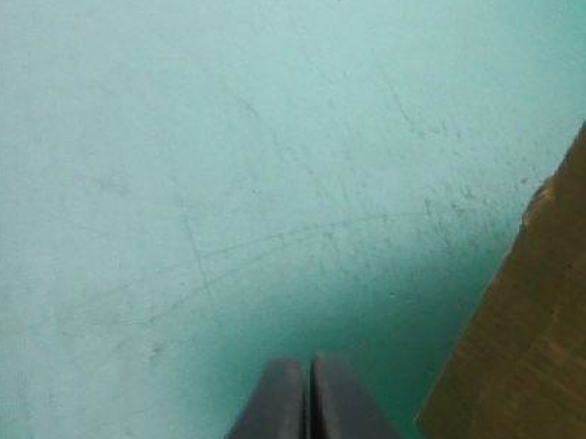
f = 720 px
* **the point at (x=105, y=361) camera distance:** 31.6 cm
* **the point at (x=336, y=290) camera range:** 37.7 cm
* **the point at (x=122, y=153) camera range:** 35.7 cm
